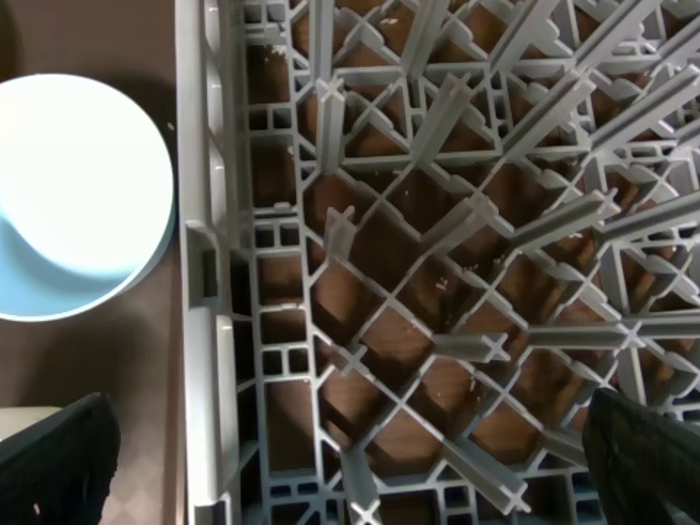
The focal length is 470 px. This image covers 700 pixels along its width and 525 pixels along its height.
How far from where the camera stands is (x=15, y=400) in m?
0.244

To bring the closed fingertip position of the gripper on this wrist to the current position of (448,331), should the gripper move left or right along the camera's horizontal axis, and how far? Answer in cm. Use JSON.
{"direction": "right", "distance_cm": 5.6}

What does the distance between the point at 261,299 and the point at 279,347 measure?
1.12 inches

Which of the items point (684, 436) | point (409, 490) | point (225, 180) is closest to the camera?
point (684, 436)

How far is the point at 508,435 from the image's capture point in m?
0.261

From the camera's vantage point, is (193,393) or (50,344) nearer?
(193,393)

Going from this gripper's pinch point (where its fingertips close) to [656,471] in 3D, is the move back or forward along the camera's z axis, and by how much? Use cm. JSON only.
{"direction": "back", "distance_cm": 1.9}

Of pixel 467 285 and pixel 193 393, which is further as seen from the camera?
pixel 467 285

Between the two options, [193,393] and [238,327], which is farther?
[238,327]

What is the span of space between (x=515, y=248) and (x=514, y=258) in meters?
0.013

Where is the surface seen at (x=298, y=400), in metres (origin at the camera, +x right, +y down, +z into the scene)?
(-0.028, 0.074, 0.254)

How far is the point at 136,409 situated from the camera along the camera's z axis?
24.7cm

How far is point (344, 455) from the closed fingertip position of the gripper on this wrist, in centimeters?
16.0

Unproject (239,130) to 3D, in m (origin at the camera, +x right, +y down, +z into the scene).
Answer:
(-0.058, -0.069, 0.247)

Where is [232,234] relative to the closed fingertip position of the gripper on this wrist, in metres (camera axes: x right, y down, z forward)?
(-0.050, -0.047, 0.113)

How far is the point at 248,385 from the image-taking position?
0.810 ft

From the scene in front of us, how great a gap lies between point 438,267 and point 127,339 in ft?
0.581

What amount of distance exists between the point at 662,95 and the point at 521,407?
17.3 cm

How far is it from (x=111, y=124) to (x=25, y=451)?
0.222 m

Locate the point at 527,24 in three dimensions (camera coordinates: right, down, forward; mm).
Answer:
(91, -123, 243)

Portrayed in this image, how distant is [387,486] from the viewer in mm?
246

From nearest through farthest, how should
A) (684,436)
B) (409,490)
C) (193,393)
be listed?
(684,436) → (193,393) → (409,490)

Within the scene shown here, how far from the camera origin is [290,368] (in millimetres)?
254

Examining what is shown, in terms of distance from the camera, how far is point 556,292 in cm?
27.7

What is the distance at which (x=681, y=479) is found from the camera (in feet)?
0.230

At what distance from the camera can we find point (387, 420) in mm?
254
